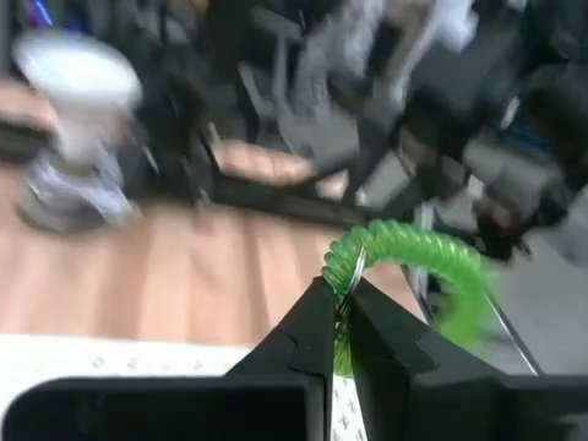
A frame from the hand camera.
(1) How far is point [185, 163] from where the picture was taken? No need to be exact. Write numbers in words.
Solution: fifty-two centimetres
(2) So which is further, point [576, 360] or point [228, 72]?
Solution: point [576, 360]
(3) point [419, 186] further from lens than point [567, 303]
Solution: nope
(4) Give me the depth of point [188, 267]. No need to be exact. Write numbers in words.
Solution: forty-five centimetres
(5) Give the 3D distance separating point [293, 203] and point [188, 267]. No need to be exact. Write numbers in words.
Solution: twenty-one centimetres
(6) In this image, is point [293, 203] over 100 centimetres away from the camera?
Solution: nope
